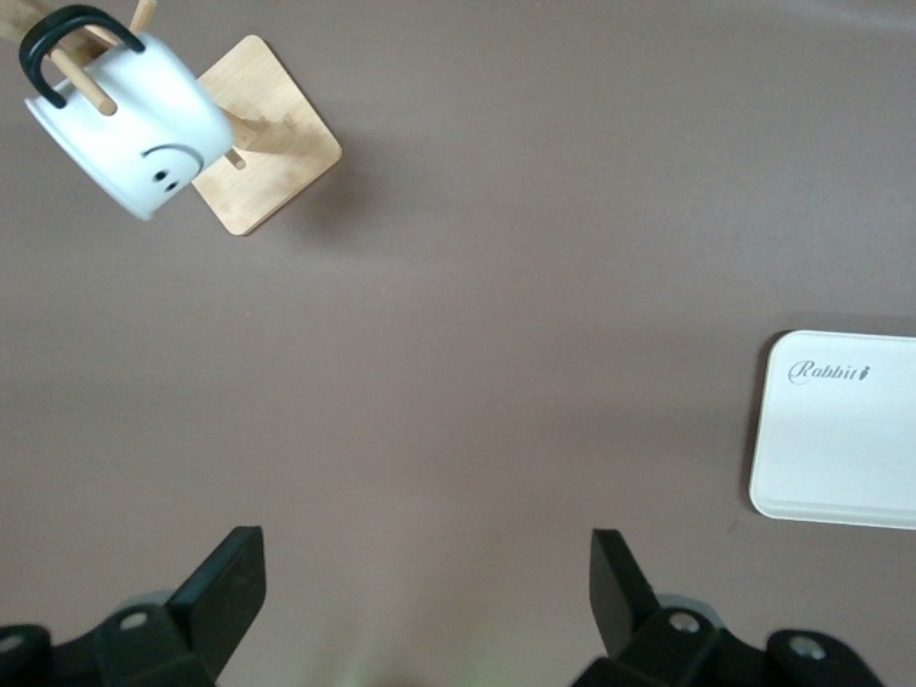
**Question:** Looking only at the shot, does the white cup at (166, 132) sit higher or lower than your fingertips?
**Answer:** higher

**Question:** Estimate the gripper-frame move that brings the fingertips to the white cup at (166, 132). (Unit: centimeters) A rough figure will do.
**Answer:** 16 to the left, 18 up and 18 forward

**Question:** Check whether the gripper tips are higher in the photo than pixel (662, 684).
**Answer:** yes

